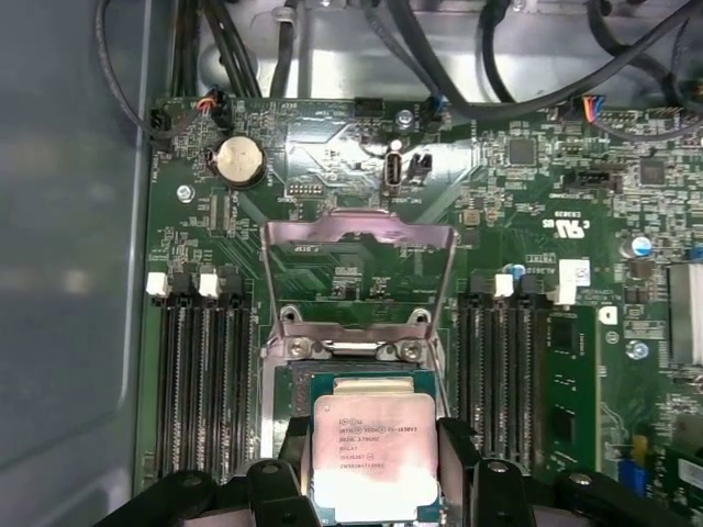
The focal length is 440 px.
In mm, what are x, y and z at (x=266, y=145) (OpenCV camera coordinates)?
(-36, -54, 191)

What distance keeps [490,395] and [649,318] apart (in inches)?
3.04

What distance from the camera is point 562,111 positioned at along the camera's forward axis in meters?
0.193

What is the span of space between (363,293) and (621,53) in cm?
14.7

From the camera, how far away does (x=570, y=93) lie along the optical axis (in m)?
0.183

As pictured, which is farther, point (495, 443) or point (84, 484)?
point (495, 443)

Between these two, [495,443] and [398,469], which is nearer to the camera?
[398,469]

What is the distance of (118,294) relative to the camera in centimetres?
17.1

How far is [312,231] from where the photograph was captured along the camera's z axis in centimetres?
13.4

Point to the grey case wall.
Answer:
(66, 276)

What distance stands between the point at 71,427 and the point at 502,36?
0.796ft

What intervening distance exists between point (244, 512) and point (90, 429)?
0.287ft

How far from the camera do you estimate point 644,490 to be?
16.9 centimetres

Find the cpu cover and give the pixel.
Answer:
(357, 230)

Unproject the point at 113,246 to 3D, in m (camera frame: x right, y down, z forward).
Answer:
(-0.090, -0.008, 0.166)

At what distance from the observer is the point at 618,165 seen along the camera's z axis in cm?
18.7

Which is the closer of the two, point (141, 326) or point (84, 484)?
point (84, 484)

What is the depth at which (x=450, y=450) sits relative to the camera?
130 mm

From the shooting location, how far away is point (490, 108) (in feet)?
0.600
